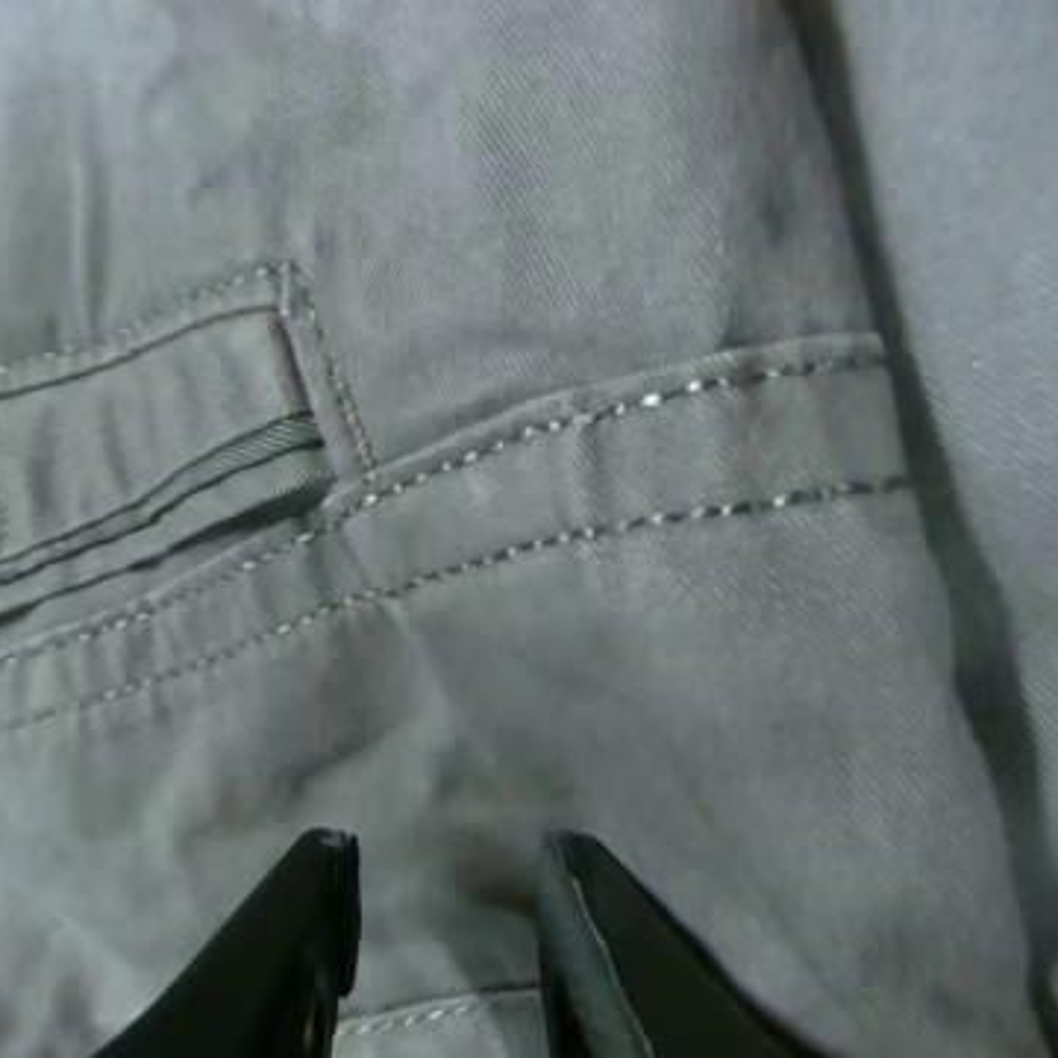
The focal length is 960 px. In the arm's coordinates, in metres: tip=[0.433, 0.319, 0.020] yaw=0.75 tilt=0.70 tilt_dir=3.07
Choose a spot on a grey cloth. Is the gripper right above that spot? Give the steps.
Grey cloth: pixel (445, 427)
Going straight down, the gripper lands at: (542, 826)
Error right in the image ~ -0.010 m
Error up in the image ~ 0.049 m
Image right, in the arm's axes = (cos(yaw), sin(yaw)) = (cos(0.75), sin(0.75)) = (0.732, 0.682)
Image up, in the arm's axes = (-sin(yaw), cos(yaw)) = (-0.682, 0.732)
Move = error right * image right + error up * image up = -0.010 * (0.732, 0.682) + 0.049 * (-0.682, 0.732) = (-0.041, 0.029) m
Goal = tip + move = (0.433, 0.319) + (-0.041, 0.029) = (0.392, 0.348) m
Length of the move = sqrt((-0.041)**2 + 0.029**2) = 0.050 m
Lined up (within 0.02 m)? 0.050 >= 0.02, so no
